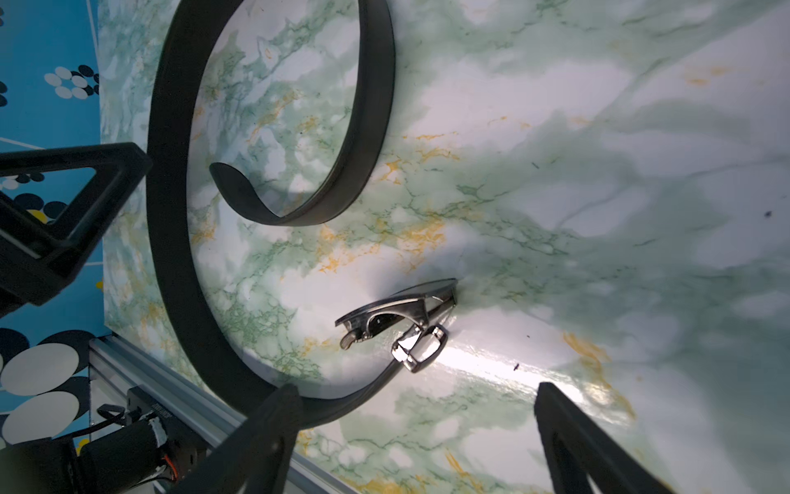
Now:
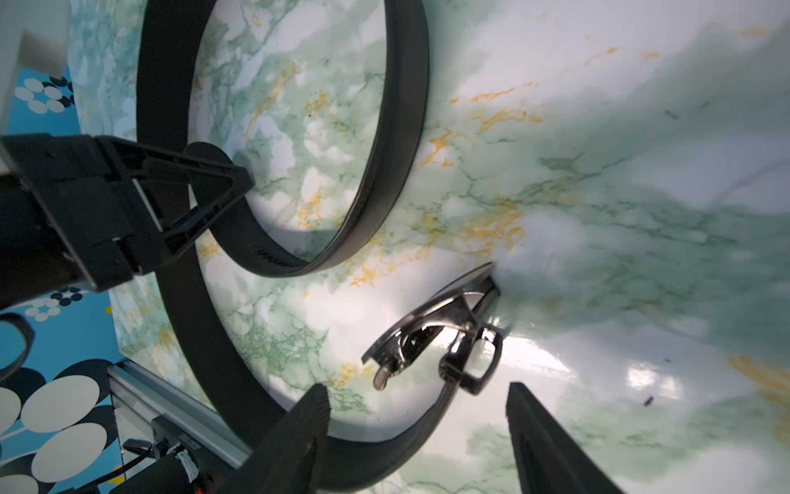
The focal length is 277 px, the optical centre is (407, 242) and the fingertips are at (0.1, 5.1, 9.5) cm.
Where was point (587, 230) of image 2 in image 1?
[483, 239]
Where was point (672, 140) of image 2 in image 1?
[535, 182]
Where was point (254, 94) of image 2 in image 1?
[260, 110]
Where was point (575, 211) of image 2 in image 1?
[476, 225]
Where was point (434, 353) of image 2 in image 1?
[388, 335]
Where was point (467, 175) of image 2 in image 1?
[409, 192]
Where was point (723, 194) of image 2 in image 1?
[562, 221]
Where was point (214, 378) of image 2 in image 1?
[197, 347]
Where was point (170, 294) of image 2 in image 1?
[163, 271]
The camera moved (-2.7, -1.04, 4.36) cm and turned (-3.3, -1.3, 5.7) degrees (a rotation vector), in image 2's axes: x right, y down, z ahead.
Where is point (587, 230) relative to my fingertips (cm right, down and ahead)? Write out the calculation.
Match in image 1: (483, 239)
Lens distortion: small
Corrected for the turn = (483, 239) rotated by (3.3, 1.3, -5.7) degrees = (489, 215)
Disparity in x = 489 - 587 = -98 px
Pixels from centre = 489 - 407 = 82 px
Depth = (focal length × move right - pixels from centre × move ahead) / disparity = (277 × (-2.7) - 82 × 4.36) / (-98) = (-747.9 - 357.52) / (-98) = -1105.42 / (-98) = 11.3 cm
Right of the camera = (x - centre x) × depth / focal length = (587 - 407) × 11.3 / 277 = 7.3 cm
Down from the camera = (y - centre y) × depth / focal length = (230 - 242) × 11.3 / 277 = -0.5 cm
From the fingertips = (right, down, depth) - fingertips = (7.3, -0.5, 11.3) - (0.1, 5.1, 9.5) = (7.2, -5.6, 1.8) cm
Would closing now pinch that exact spot? no
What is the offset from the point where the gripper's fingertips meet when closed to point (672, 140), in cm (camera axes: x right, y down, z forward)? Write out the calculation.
Match in image 1: (535, 182)
Lens distortion: small
Corrected for the turn = (535, 182) rotated by (3.3, 1.3, -5.7) degrees = (537, 151)
Disparity in x = 537 - 672 = -135 px
Pixels from centre = 537 - 407 = 130 px
Depth = (focal length × move right - pixels from centre × move ahead) / disparity = (277 × (-2.7) - 130 × 4.36) / (-135) = (-747.9 - 566.8) / (-135) = -1314.7 / (-135) = 9.7 cm
Right of the camera ≈ 9.3 cm
Down from the camera ≈ -3.4 cm
From the fingertips = (right, down, depth) - fingertips = (9.3, -3.4, 9.7) - (0.1, 5.1, 9.5) = (9.2, -8.5, 0.2) cm
Would closing now pinch that exact spot? no
